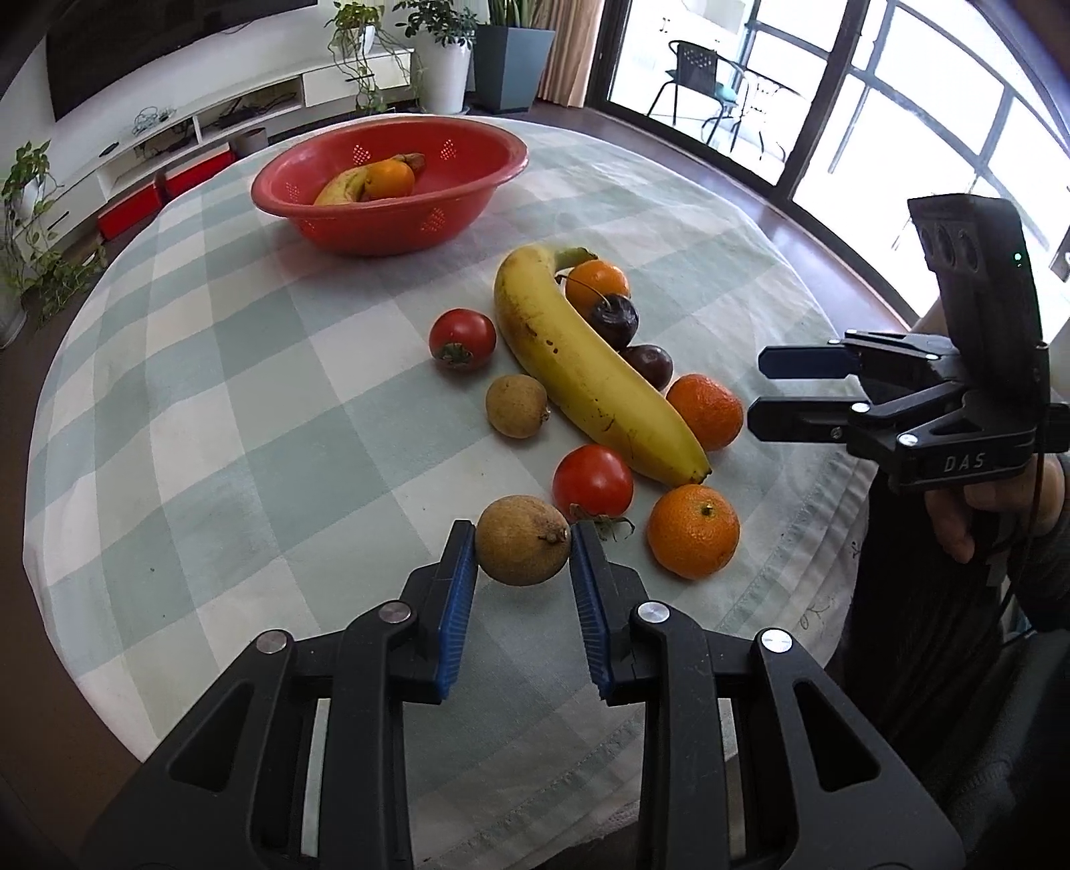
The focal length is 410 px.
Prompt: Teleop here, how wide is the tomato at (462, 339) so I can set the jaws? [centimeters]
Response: 3.1cm.

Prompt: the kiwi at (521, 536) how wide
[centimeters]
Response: 2.7cm.

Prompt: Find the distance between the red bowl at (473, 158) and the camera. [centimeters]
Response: 28.5cm.

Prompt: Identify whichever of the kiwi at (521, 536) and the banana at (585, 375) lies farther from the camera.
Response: The banana.

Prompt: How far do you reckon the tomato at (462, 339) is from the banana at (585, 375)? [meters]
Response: 0.058m.

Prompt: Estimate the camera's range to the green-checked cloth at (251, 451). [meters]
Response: 0.163m.

